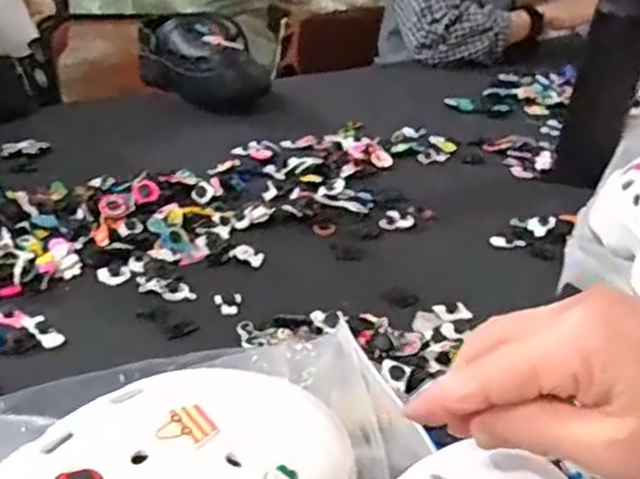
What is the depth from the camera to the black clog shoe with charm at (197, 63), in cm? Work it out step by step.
Edge pixels: (140, 69), (271, 69)
Actual size across the line of sight ≈ 18.7 cm
Size in pixels = 271 − 140 = 131 px
Focal length ≈ 690 px
Depth = focal length × actual size / size in pixels = 690 × 18.7 / 131 = 98.5 cm
